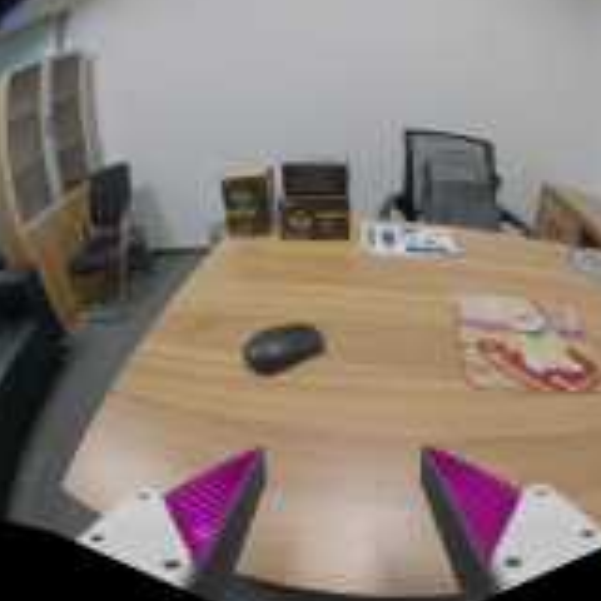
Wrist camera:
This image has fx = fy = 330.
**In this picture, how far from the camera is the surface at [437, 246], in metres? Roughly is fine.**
About 0.65 metres.

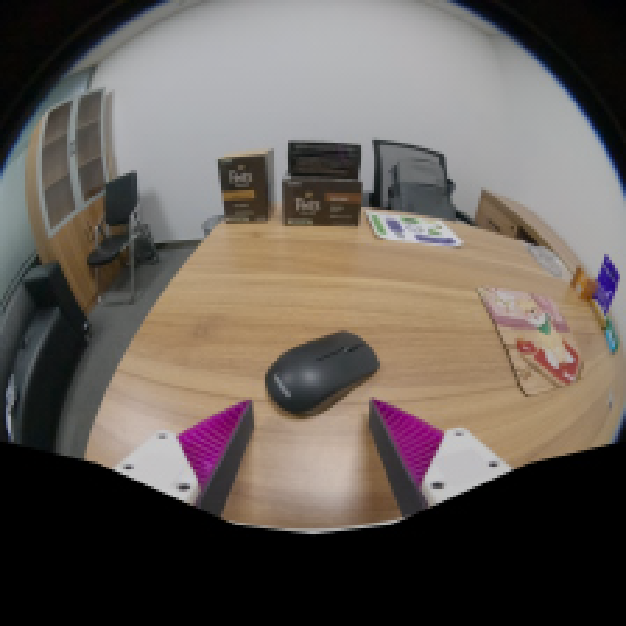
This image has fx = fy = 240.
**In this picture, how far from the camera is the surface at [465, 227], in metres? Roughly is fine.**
About 0.51 metres.

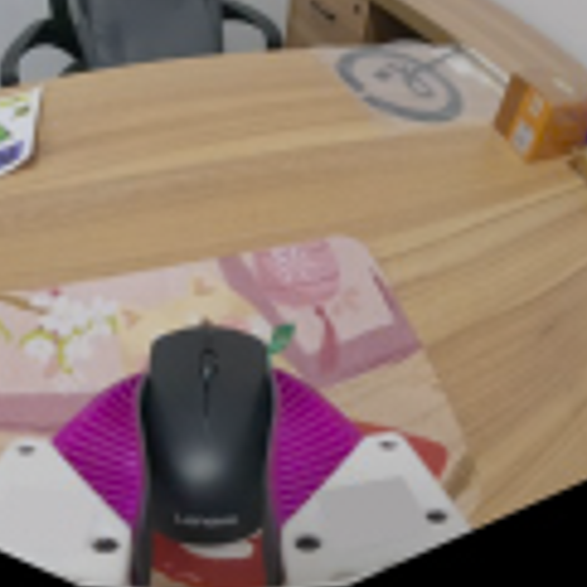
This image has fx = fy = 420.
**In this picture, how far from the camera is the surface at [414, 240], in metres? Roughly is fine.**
About 0.31 metres.

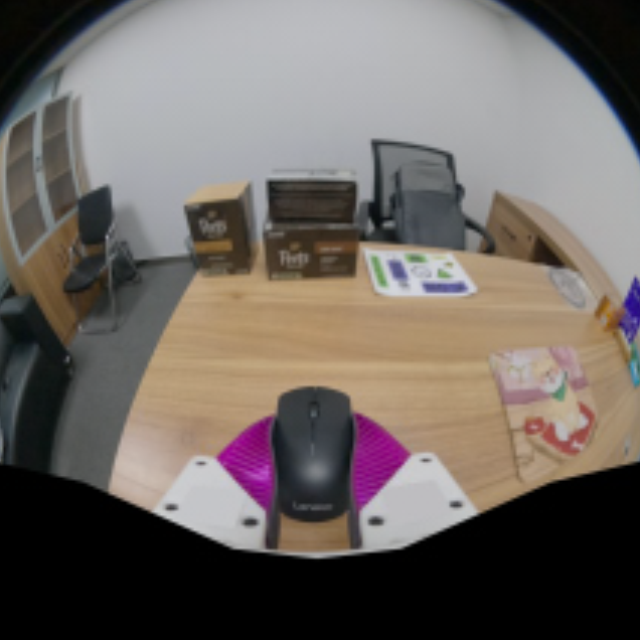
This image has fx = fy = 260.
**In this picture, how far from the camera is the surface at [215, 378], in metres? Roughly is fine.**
About 0.31 metres.

